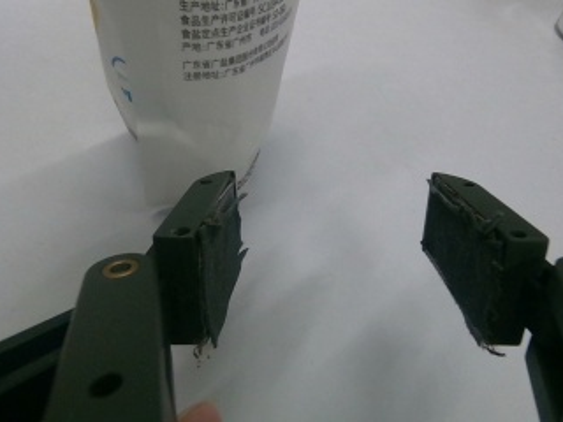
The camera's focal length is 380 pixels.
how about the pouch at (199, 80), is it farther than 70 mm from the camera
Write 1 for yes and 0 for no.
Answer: 1
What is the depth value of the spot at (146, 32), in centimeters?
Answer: Maybe 8.6 cm.
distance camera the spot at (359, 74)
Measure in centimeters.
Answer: Depth: 20.6 cm.
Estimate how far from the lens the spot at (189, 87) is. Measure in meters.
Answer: It's 0.097 m away.
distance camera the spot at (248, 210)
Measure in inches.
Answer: Roughly 5.5 in.
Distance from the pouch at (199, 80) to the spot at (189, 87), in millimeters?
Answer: ~3 mm
